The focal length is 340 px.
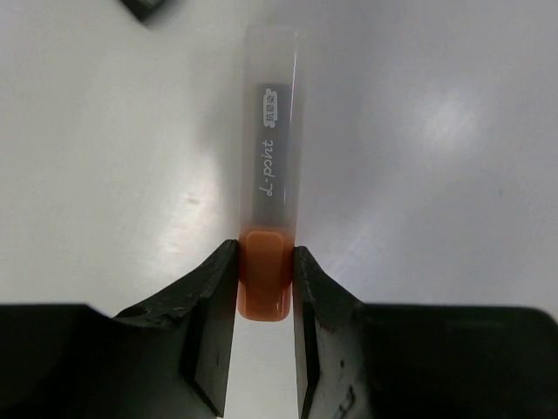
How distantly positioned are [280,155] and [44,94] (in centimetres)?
11.9

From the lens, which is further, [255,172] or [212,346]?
[255,172]

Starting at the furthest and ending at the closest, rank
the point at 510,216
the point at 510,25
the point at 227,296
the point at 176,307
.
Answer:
the point at 510,216, the point at 510,25, the point at 227,296, the point at 176,307

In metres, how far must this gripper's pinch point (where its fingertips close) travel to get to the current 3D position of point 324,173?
0.054

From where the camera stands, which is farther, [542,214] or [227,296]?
[542,214]

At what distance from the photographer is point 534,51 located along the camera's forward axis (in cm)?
16.1

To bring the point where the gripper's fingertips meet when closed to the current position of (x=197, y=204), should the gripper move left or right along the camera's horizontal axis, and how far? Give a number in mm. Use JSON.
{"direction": "left", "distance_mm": 36}

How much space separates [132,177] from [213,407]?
0.395ft

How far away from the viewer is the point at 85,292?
19.2cm

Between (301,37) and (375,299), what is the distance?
0.146 metres

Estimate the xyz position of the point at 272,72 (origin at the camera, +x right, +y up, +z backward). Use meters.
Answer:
(-0.002, 0.052, -0.127)

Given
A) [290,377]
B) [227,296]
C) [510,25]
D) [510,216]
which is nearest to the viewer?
[227,296]

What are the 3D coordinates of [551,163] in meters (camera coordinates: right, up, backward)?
(0.143, 0.026, -0.178)

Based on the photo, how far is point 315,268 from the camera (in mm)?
110

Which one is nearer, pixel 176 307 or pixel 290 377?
pixel 176 307

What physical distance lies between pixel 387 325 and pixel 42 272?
21.0 cm

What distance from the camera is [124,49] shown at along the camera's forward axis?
154mm

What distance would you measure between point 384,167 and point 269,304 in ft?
0.299

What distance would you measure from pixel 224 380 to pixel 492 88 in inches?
6.94

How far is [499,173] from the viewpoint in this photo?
17.9cm

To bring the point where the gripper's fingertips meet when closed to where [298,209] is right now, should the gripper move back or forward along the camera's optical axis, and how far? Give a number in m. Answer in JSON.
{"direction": "forward", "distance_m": 0.031}

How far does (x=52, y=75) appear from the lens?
6.17 inches

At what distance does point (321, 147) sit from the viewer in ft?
0.561

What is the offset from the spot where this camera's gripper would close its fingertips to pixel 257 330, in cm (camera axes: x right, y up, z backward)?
(-0.7, -5.3, -5.4)

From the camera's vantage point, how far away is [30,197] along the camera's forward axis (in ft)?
0.570

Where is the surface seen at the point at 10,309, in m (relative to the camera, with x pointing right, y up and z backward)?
(-0.027, -0.010, -0.034)

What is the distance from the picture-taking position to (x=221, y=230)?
183mm
